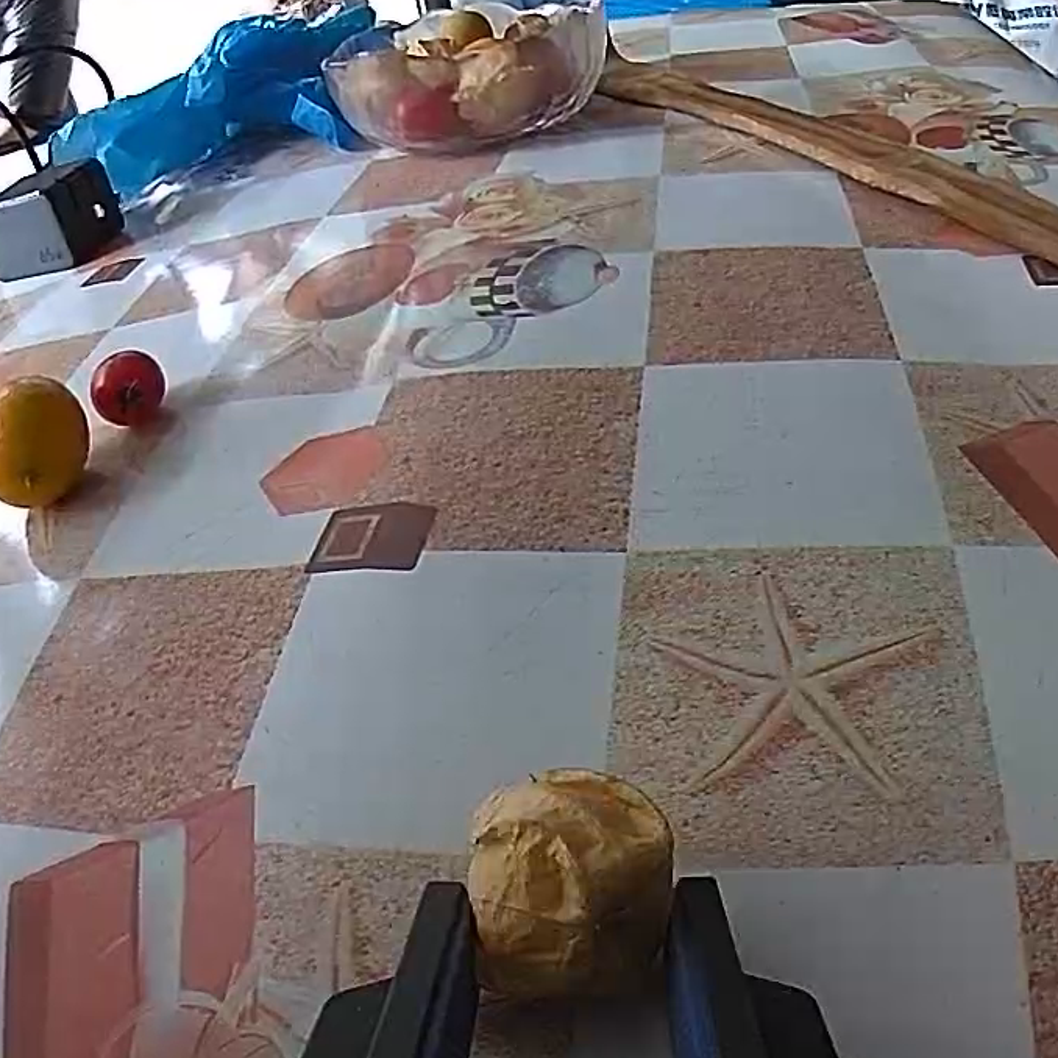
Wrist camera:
Does the width of the tan walnut-like fruit located at (571, 885) exceed 5 centimetres?
no

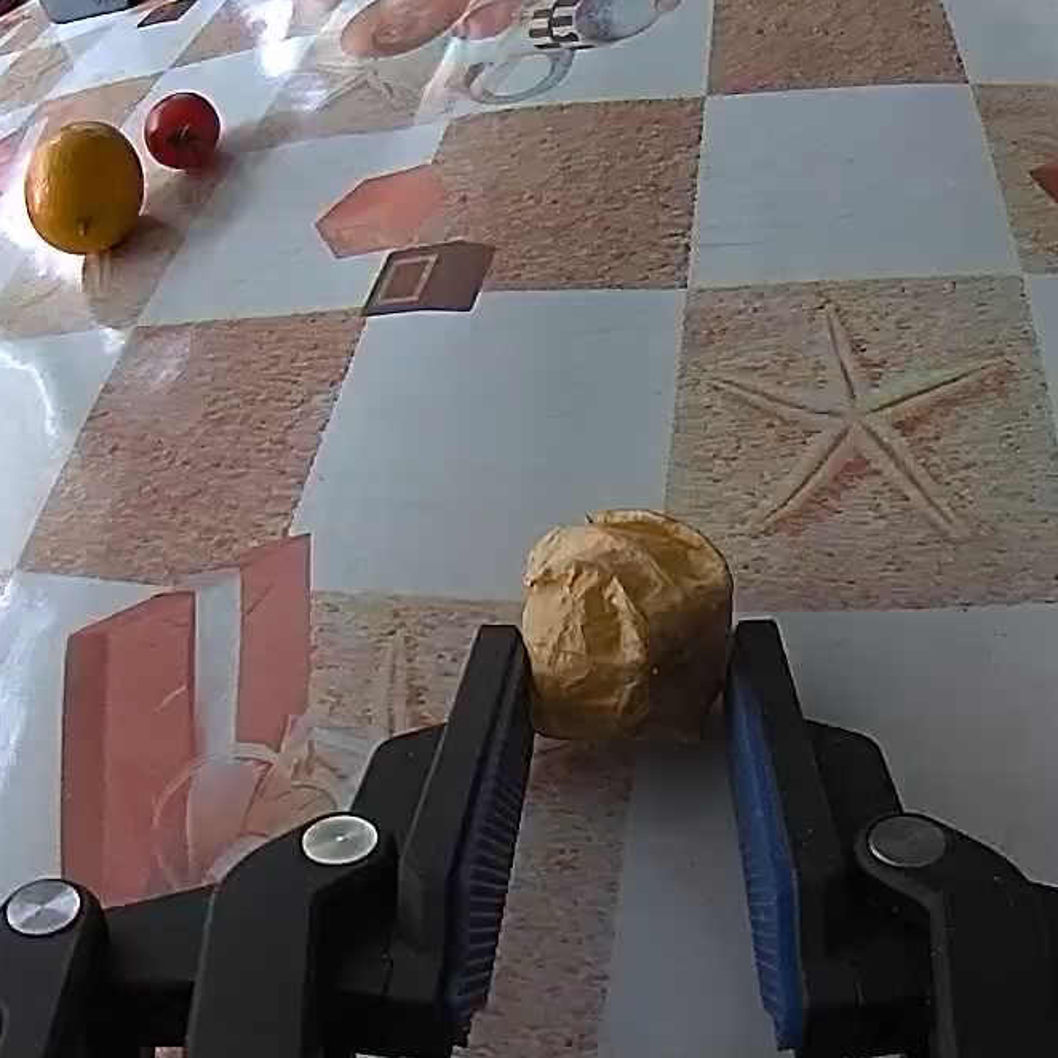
Does the width of the wrapped fruit located at (627, 643) exceed 4.3 centimetres?
no

